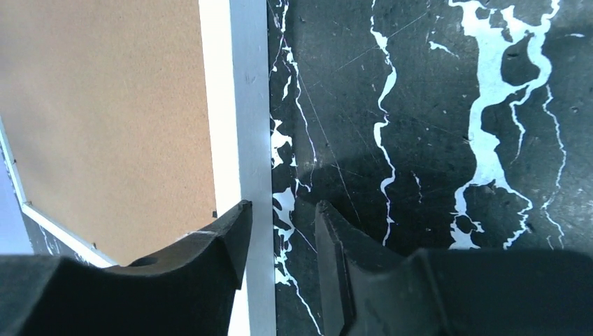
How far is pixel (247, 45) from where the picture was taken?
13.8 cm
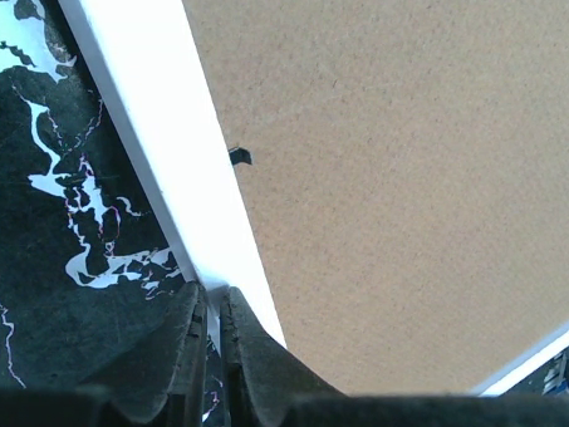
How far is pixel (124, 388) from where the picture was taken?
7.5 cm
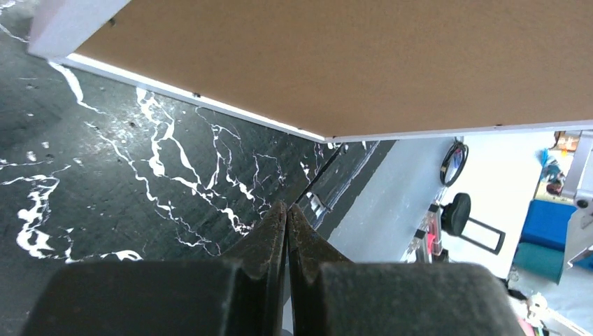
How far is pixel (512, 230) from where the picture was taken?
228.7 cm
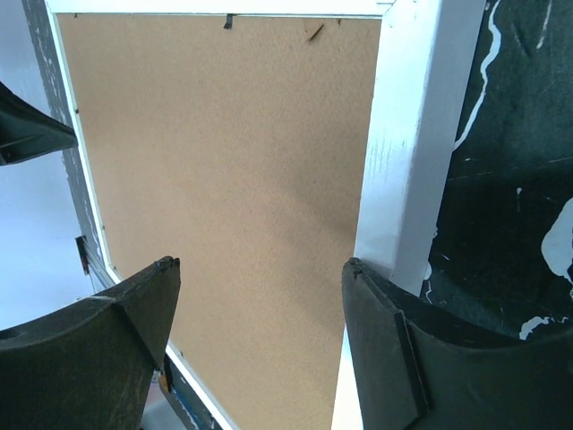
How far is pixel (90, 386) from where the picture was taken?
7.6 cm
